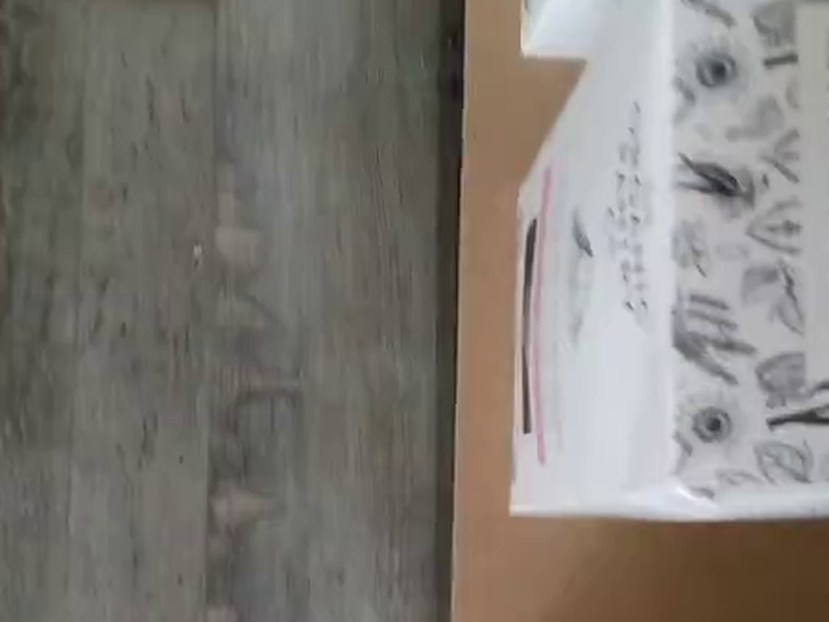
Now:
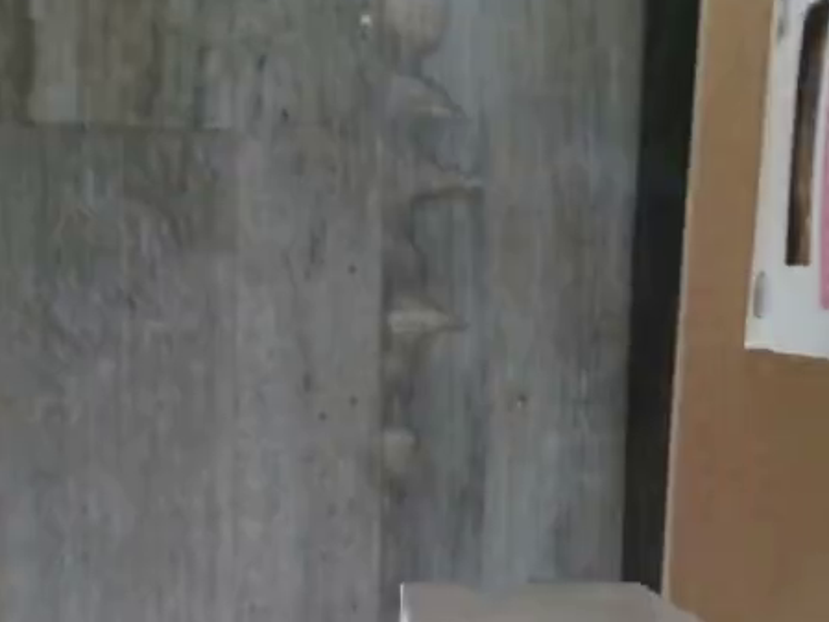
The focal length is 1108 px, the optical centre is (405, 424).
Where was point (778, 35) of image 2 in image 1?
[517, 256]
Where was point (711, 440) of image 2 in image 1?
[485, 600]
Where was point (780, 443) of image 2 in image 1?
[546, 603]
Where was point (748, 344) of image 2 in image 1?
[512, 508]
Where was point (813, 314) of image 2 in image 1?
[536, 469]
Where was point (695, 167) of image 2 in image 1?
[459, 362]
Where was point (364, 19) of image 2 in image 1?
[197, 250]
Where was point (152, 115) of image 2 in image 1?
[2, 327]
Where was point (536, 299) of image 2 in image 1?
[349, 486]
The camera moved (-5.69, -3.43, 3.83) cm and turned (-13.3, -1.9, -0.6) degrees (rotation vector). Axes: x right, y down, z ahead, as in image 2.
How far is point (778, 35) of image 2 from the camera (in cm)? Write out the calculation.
Match in image 1: (517, 256)
Lens distortion: small
Corrected for the turn = (517, 256) rotated by (13.3, 1.9, 0.6) degrees = (566, -22)
Disparity in x = 566 - 778 = -212 px
Pixels from centre = 566 - 405 = 161 px
Depth = (focal length × move right - pixels from centre × move ahead) / disparity = (1108 × (-5.69) - 161 × 3.83) / (-212) = (-6304.52 - 616.63) / (-212) = -6921.15 / (-212) = 32.6 cm
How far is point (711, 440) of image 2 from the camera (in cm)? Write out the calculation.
Match in image 1: (485, 600)
Lens distortion: small
Corrected for the turn = (485, 600) rotated by (13.3, 1.9, 0.6) degrees = (521, 342)
Disparity in x = 521 - 711 = -190 px
Pixels from centre = 521 - 405 = 116 px
Depth = (focal length × move right - pixels from centre × move ahead) / disparity = (1108 × (-5.69) - 116 × 3.83) / (-190) = (-6304.52 - 444.28) / (-190) = -6748.8 / (-190) = 35.5 cm
